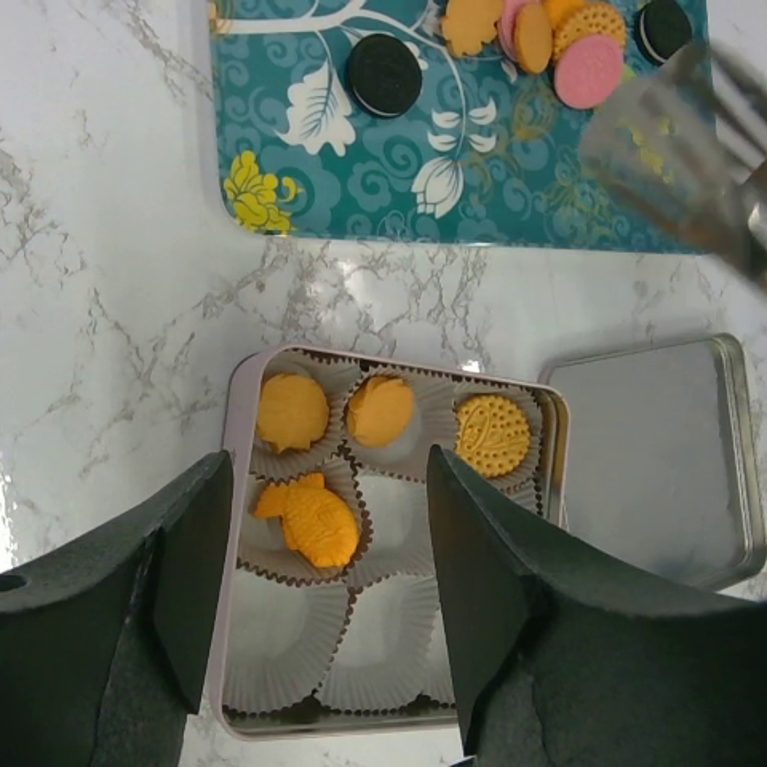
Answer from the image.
Query: With the teal flowered rectangular tray near (x=478, y=166) as the goal, is the required motion of the lid near (x=663, y=478) to the left or to the right in the image? Return JSON.
Result: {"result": "left"}
Query: In the image, going from the teal flowered rectangular tray near (x=478, y=166) to the lid near (x=663, y=478), is the direction up or down? Return JSON.
Result: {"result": "down"}
